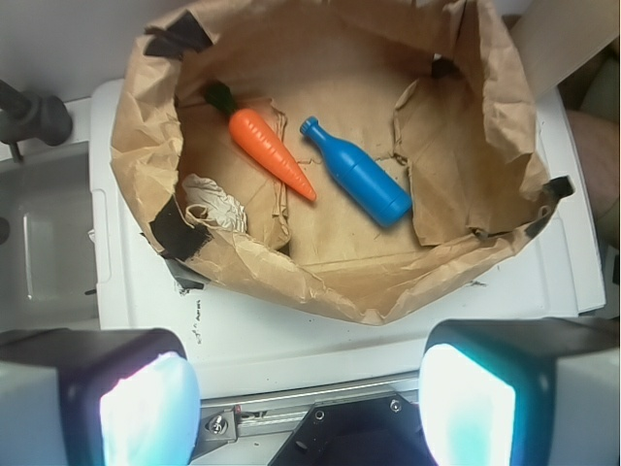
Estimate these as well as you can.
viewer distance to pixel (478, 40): 185mm
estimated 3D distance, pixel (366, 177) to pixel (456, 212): 88mm
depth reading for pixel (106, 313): 268mm
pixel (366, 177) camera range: 251mm
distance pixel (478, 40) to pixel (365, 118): 111mm
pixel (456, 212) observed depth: 270mm
